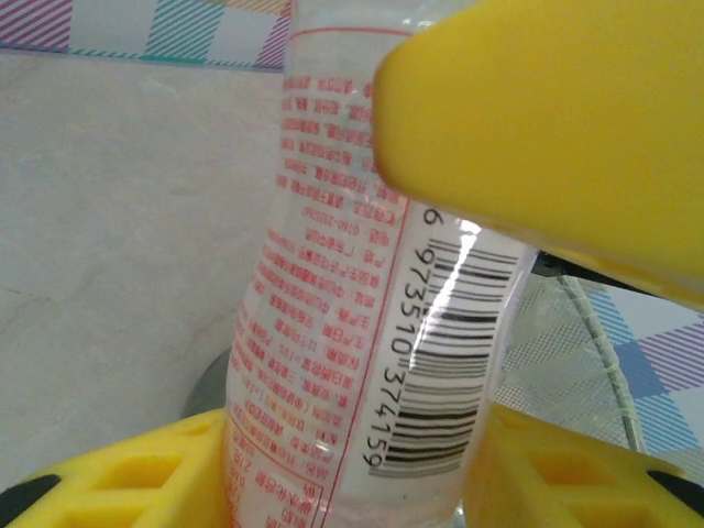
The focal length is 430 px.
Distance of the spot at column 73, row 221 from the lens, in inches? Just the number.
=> 16.2
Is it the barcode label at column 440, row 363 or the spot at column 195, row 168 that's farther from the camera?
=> spot at column 195, row 168
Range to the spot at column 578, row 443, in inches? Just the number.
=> 2.8
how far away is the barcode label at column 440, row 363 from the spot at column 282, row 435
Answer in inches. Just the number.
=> 1.1
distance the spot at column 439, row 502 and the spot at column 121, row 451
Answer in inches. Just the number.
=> 2.1
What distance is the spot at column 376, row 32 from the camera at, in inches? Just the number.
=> 2.3
